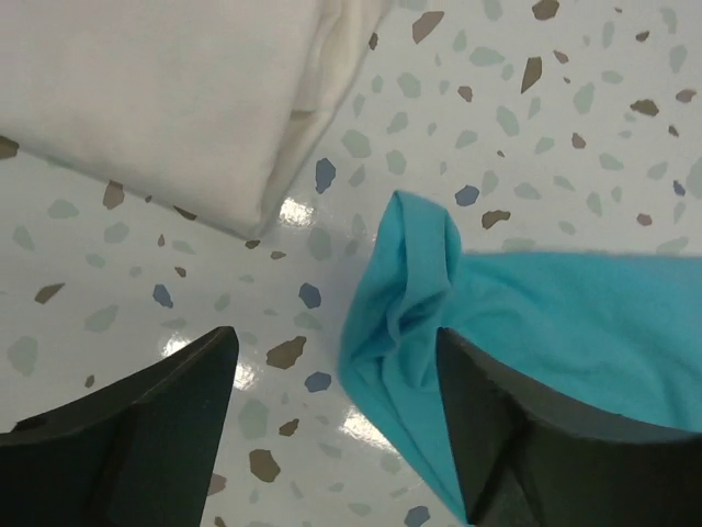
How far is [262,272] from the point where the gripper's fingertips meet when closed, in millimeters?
118

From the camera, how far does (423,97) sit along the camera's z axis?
265 millimetres

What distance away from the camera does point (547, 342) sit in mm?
260

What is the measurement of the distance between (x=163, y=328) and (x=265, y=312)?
0.060 m

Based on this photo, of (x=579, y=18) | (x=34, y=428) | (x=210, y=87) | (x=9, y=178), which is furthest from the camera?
(x=579, y=18)

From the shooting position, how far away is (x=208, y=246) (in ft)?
0.828

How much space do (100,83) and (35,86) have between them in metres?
0.034

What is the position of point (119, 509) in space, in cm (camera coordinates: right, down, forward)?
(-4.2, 4.3, 7.4)

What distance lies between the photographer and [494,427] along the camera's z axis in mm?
89

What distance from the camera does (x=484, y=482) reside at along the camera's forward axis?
0.315ft

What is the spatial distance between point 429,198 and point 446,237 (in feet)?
0.112

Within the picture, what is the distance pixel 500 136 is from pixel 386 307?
0.429 ft

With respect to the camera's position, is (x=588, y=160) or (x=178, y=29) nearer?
(x=178, y=29)

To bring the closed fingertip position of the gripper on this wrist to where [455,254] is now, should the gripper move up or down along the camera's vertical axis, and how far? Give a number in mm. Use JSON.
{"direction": "up", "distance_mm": 32}

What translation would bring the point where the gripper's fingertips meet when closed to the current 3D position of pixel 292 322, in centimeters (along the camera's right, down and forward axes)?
(-3.1, 0.8, 10.5)

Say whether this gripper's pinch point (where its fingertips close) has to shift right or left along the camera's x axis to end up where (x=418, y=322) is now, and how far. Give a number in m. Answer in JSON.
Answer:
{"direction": "right", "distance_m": 0.041}

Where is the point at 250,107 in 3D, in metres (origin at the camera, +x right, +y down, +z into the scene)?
(-0.054, -0.081, 0.215)

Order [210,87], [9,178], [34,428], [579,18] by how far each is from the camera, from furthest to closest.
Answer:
[579,18], [9,178], [210,87], [34,428]

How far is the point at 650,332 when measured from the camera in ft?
0.863

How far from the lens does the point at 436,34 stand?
268 mm

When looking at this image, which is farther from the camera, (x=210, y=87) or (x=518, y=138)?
(x=518, y=138)

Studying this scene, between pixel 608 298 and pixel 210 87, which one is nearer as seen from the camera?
pixel 210 87

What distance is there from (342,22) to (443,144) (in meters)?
0.093

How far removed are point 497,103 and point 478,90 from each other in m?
0.014

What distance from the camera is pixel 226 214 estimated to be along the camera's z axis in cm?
22.4

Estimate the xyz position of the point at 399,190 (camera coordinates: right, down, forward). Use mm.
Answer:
(25, -47, 261)

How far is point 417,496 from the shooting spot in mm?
252
